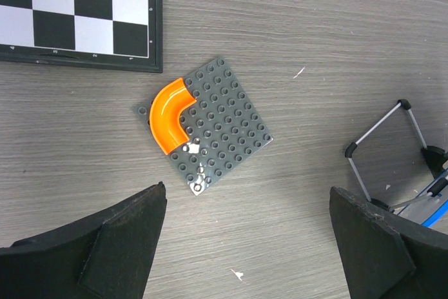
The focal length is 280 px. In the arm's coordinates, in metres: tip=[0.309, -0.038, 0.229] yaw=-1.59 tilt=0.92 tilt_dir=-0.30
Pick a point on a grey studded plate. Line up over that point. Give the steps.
Grey studded plate: pixel (224, 125)
Going straight down, the gripper lands at: (192, 170)
Gap right in the image ≈ 0.039 m
Gap up in the image ≈ 0.056 m
Image right, in the arm's axes = (cos(yaw), sin(yaw)) = (cos(-1.59), sin(-1.59)) = (-0.019, -1.000)
Image up, in the arm's axes = (-sin(yaw), cos(yaw)) = (1.000, -0.019)
Move = gap right × image right + gap up × image up = 0.039 × (-0.019, -1.000) + 0.056 × (1.000, -0.019) = (0.055, -0.040) m
Goal = tip + move = (0.309, -0.038) + (0.055, -0.040) = (0.364, -0.078) m
Length of the move = √(0.055² + (-0.040)²) = 0.068 m
Lined up to begin with (within 0.02 m)? 0.068 ≥ 0.02, so no
